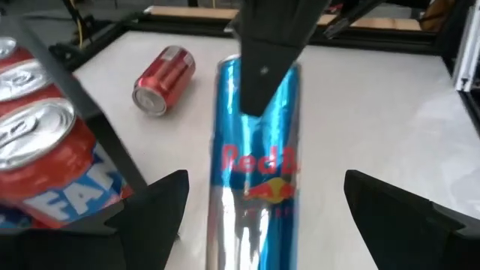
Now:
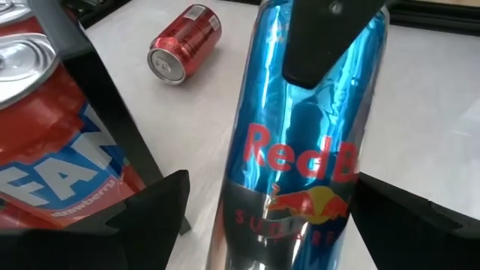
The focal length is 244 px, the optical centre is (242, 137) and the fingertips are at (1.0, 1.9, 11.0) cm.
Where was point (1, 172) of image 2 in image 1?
[41, 195]
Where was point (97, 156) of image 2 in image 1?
[104, 180]
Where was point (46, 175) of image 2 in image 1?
[70, 196]
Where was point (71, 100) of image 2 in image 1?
[86, 142]
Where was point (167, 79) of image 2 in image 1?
[151, 112]
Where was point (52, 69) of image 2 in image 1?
[73, 123]
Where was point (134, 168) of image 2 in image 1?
[130, 186]
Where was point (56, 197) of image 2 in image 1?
[75, 212]
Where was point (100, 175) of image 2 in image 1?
[105, 193]
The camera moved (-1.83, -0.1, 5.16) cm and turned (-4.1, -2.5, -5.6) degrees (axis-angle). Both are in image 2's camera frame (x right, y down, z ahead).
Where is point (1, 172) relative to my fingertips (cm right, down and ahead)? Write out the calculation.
Match in image 1: (41, 195)
Lens distortion: small
Without the rotation = (41, 195) rotated by (4.1, 2.5, 5.6) degrees = (57, 157)
Disparity in x = 57 - 1 = 56 px
Pixels from centre = 57 - 242 = -185 px
Depth = (focal length * move right - pixels from centre * move ahead) / disparity = (244 * (-1.83) - (-185) * 5.16) / 56 = (-446.52 - (-954.6)) / 56 = 508.08 / 56 = 9.1 cm
Right of the camera = (x - centre x) * depth / focal length = (1 - 242) * 9.1 / 244 = -9.0 cm
Down from the camera = (y - centre y) * depth / focal length = (172 - 137) * 9.1 / 244 = 1.3 cm
From the fingertips = (right, down, depth) - fingertips = (-9.0, 1.3, 9.1) - (1.0, 1.9, 11.0) = (-10.0, -0.6, -1.9) cm
Would closing now pinch that exact spot? no
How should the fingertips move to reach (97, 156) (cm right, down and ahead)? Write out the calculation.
Match in image 1: (104, 180)
Lens distortion: small
Without the rotation = (104, 180) rotated by (4.1, 2.5, 5.6) degrees = (116, 149)
Disparity in x = 116 - 97 = 19 px
Pixels from centre = 116 - 242 = -126 px
Depth = (focal length * move right - pixels from centre * move ahead) / disparity = (244 * (-1.83) - (-126) * 5.16) / 19 = (-446.52 - (-650.16)) / 19 = 203.64 / 19 = 10.7 cm
Right of the camera = (x - centre x) * depth / focal length = (97 - 242) * 10.7 / 244 = -6.4 cm
Down from the camera = (y - centre y) * depth / focal length = (156 - 137) * 10.7 / 244 = 0.8 cm
From the fingertips = (right, down, depth) - fingertips = (-6.4, 0.8, 10.7) - (1.0, 1.9, 11.0) = (-7.4, -1.1, -0.3) cm
Would closing now pinch that exact spot? no
